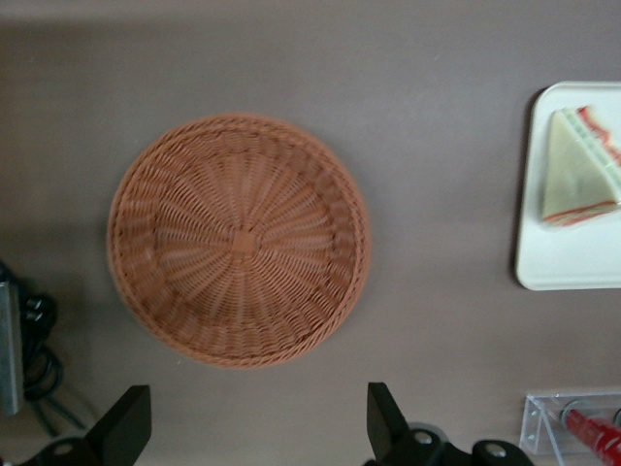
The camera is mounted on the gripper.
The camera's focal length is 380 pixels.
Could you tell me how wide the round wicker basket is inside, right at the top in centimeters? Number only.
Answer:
27.4
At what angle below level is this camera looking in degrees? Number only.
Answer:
79
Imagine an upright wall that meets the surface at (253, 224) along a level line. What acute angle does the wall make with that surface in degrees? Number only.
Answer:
87
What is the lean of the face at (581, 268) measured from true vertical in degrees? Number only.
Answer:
88
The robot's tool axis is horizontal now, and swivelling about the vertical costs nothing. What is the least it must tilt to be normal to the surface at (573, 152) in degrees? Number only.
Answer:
5
